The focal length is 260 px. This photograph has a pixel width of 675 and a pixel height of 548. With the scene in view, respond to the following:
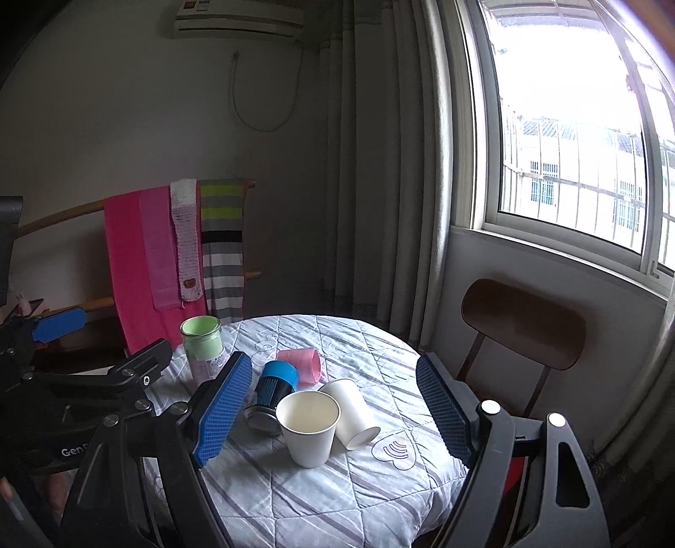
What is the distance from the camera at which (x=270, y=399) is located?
0.312 metres

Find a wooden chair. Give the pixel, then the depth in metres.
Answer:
(523,329), 0.606 metres

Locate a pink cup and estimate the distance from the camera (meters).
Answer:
(302,365), 0.405 meters

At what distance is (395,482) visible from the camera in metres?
0.240

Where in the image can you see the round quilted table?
(338, 498)

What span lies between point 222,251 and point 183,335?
2.858 ft

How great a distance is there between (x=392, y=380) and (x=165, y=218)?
1.092 metres

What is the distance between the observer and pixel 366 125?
3.298ft

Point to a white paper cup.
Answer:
[310,428]

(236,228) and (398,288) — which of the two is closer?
(398,288)

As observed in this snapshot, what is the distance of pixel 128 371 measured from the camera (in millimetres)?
89

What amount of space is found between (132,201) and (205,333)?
37.09 inches

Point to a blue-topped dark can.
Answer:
[270, 394]

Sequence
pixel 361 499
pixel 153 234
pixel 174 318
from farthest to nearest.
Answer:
pixel 174 318 → pixel 153 234 → pixel 361 499

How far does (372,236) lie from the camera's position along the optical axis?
3.798 ft

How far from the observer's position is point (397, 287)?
3.311ft

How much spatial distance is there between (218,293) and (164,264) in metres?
0.297

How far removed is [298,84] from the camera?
1285 mm

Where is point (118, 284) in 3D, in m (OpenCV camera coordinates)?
(-0.960, -0.018, 0.871)

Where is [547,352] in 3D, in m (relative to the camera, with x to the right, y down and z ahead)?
(0.612, 0.181, 0.534)

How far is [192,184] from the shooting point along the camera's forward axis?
967mm

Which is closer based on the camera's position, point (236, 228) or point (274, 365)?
point (274, 365)
